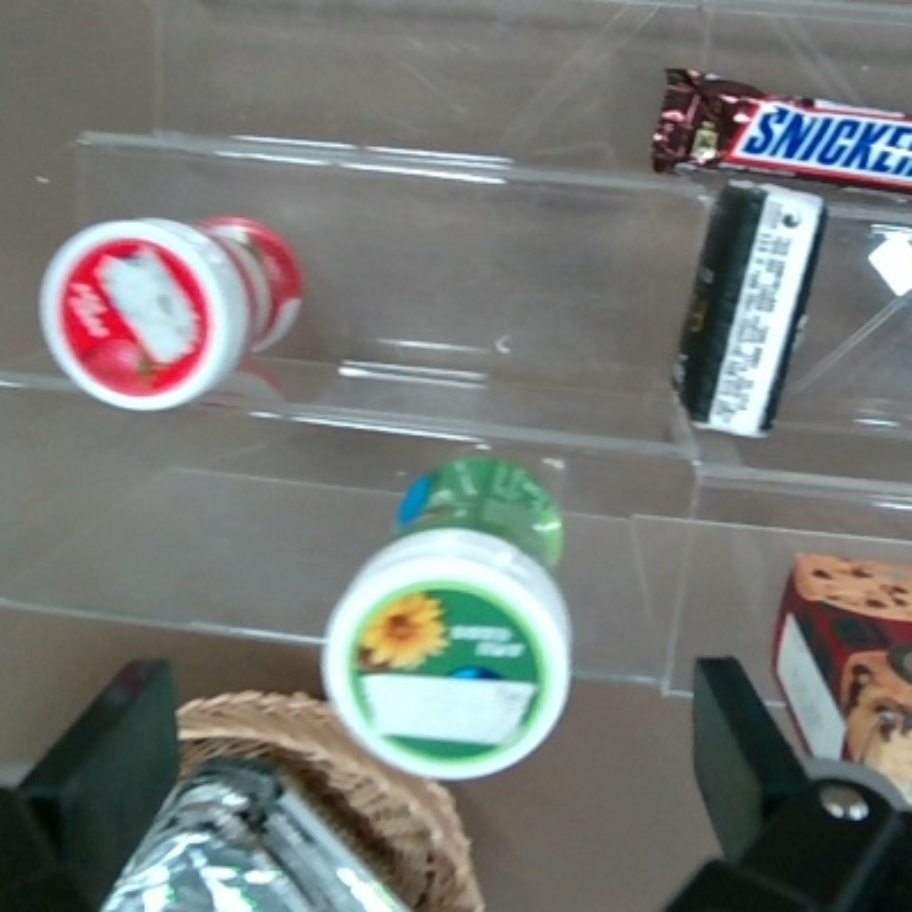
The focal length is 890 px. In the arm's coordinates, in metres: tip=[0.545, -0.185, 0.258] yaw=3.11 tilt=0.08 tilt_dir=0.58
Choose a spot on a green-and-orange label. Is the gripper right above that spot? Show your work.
Green-and-orange label: at (450, 647)
Going straight down, the gripper lands at: (463, 570)
Offset right in the image ≈ -0.002 m
Offset up in the image ≈ -0.017 m
Image right, in the arm's axes = (cos(yaw), sin(yaw)) = (cos(3.11), sin(3.11)) = (-1.000, 0.032)
Image up, in the arm's axes = (-sin(yaw), cos(yaw)) = (-0.032, -1.000)
Move = offset right × image right + offset up × image up = -0.002 × (-1.000, 0.032) + (-0.017) × (-0.032, -1.000) = (0.003, 0.017) m
Target = tip + move = (0.545, -0.185) + (0.003, 0.017) = (0.548, -0.168) m
Length of the move = √(0.003² + 0.017²) = 0.017 m
Lined up (within 0.02 m)? 0.017 < 0.02, so yes
